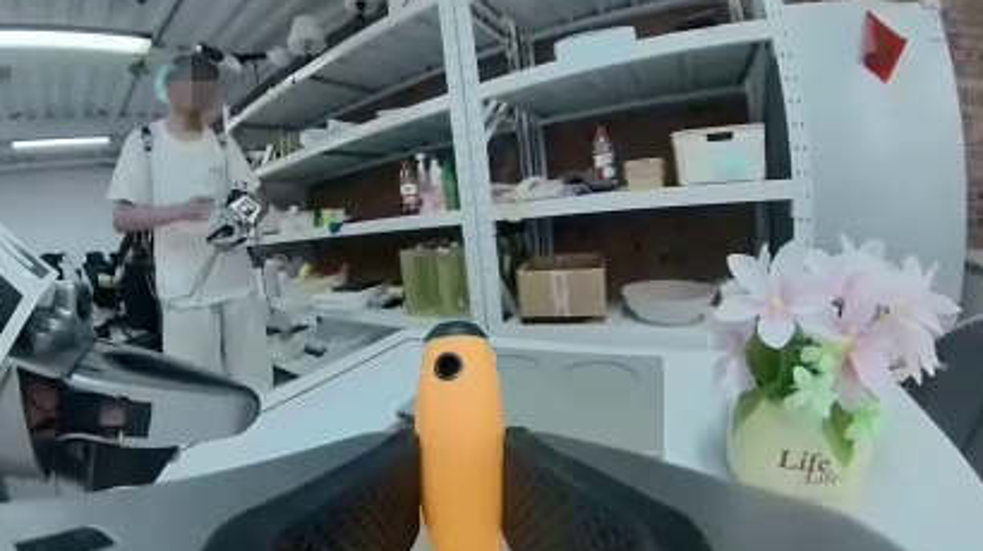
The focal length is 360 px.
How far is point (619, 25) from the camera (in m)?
1.408
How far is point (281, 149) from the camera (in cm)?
205.3
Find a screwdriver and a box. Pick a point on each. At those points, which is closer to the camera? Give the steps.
Screwdriver: pixel (461, 420), depth ≈ 10.3 cm
Box: pixel (557, 288), depth ≈ 114.0 cm
Comparison: 10.3 < 114.0
Closer to the camera: screwdriver
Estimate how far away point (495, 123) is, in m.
1.308
